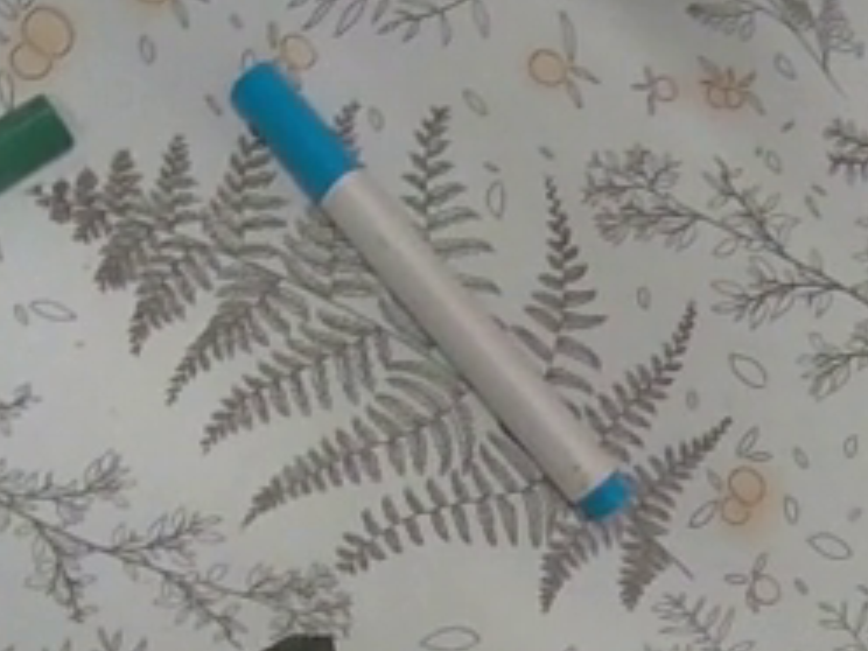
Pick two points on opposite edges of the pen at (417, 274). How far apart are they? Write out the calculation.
True size ≈ 12.3 cm
Opposite edges: (245, 72), (617, 509)
Size in the image = √((617 - 245)² + (509 - 72)²) = 574 px
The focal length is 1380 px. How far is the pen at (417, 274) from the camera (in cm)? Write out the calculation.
Depth = focal length × true size / size in the image = 1380 × 12.3 / 574 = 29.6 cm
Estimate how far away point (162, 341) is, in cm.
29.3
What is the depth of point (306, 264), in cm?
30.1
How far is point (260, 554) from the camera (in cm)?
29.4
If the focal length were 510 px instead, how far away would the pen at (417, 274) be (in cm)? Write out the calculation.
Depth = focal length × true size / size in the image = 510 × 12.3 / 574 = 10.9 cm
